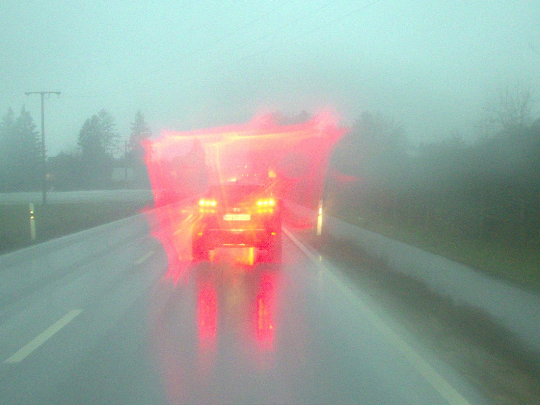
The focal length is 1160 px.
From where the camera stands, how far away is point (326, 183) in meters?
34.5

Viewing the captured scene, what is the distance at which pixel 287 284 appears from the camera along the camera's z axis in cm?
2142

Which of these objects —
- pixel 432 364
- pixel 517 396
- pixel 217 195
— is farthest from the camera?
pixel 217 195

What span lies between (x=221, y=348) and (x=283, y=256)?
2.05m

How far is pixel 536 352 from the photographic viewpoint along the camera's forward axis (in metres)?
10.9

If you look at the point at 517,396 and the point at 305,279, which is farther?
the point at 305,279

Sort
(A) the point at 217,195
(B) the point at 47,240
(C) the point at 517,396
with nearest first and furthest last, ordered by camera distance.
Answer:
1. (C) the point at 517,396
2. (A) the point at 217,195
3. (B) the point at 47,240

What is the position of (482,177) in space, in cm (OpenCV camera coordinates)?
(792, -95, 4327)

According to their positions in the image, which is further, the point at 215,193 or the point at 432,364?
the point at 215,193

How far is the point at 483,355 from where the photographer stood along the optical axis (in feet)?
36.8

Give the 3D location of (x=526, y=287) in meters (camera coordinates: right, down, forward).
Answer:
(4.50, 1.48, 20.35)

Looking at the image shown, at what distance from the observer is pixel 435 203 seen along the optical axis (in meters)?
47.4

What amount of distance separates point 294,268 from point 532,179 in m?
14.8

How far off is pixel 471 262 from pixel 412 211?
73.1 ft

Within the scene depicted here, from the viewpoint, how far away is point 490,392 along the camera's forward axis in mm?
8730

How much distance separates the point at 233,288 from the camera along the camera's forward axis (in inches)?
848

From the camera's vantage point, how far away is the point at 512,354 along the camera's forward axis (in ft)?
37.4

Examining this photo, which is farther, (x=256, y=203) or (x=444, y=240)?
(x=444, y=240)

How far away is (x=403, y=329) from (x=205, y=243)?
980cm

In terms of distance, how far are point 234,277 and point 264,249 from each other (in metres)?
0.78

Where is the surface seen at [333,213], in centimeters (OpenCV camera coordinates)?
(192, 32, 3472)

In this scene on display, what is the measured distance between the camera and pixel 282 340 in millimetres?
21467

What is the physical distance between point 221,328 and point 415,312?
755 cm
